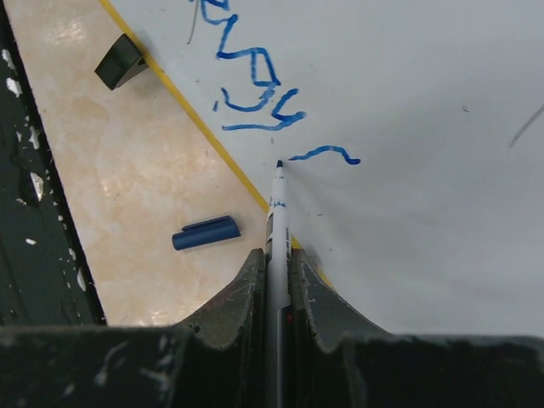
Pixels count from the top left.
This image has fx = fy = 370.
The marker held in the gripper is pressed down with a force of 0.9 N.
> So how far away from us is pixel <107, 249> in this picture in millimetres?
The camera is separated from pixel <107, 249> by 241 millimeters.
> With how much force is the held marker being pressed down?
The marker is being pressed down with a force of 0.9 N.
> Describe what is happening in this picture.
A gripper holds a white marker with its dark tip against a white board that has blue handwritten strokes on it, while a blue cap and a small dark block lie nearby.
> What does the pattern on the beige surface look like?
It has a mottled, stone-like pattern in beige and cream tones.
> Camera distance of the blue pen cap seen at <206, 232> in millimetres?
The blue pen cap seen at <206, 232> has a depth from the camera of 232 millimeters.
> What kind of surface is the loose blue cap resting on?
It is resting on a beige, stone-look surface.
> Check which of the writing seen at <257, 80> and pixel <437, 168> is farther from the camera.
In terms of distance to the camera, between the writing seen at <257, 80> and pixel <437, 168> the larger belongs to the writing seen at <257, 80>.
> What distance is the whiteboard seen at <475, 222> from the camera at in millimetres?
The range from the camera to the whiteboard seen at <475, 222> is 142 millimeters.
